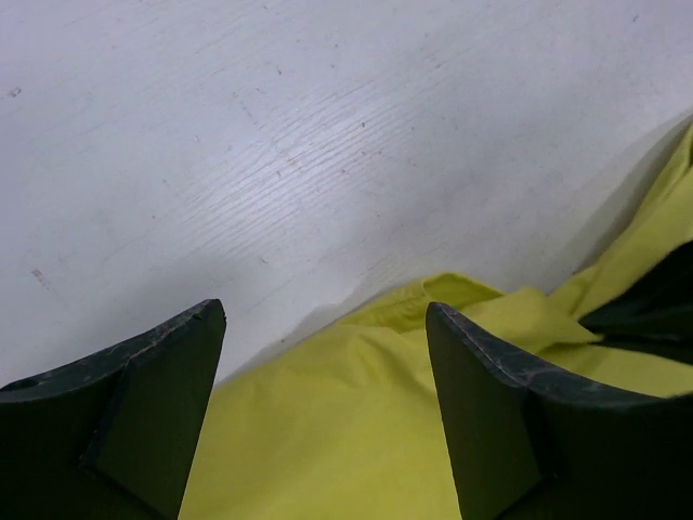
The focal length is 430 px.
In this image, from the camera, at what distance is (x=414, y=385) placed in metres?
0.281

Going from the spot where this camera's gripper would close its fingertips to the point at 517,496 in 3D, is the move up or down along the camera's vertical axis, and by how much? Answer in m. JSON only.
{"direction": "down", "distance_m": 0.024}

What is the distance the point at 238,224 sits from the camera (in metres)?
0.262

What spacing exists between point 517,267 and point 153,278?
0.254 meters

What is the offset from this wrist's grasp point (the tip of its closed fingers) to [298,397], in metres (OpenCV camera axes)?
(-0.019, 0.065, 0.112)

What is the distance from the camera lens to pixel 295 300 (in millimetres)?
273

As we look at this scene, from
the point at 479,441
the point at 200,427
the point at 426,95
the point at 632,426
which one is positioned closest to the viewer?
the point at 632,426

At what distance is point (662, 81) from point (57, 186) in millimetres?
464

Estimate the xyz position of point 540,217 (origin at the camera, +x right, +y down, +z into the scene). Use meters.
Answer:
(0.156, -0.036, 0.326)

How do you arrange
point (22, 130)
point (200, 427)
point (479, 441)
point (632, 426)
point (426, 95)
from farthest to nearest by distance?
1. point (426, 95)
2. point (22, 130)
3. point (200, 427)
4. point (479, 441)
5. point (632, 426)

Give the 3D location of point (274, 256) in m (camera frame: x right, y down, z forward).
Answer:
(-0.040, -0.005, 0.269)

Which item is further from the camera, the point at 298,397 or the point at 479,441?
the point at 298,397

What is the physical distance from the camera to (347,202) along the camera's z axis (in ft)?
0.923

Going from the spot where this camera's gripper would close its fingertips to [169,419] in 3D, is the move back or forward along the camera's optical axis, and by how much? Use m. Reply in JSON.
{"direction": "back", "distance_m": 0.044}

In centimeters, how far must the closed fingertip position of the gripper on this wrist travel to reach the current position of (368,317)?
12.8

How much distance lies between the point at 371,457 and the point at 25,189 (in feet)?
0.857

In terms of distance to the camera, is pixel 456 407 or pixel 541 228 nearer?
pixel 456 407

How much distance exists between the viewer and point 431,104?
0.298m

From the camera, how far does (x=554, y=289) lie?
0.330 m

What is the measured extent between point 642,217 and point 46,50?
0.418 meters

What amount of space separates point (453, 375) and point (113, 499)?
0.084m

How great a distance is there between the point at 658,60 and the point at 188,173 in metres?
0.395

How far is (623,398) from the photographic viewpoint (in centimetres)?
6.7

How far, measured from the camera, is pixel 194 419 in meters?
0.122

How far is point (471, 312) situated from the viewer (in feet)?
0.901

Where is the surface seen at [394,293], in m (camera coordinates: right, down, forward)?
(0.037, 0.019, 0.281)

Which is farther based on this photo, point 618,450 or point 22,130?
point 22,130
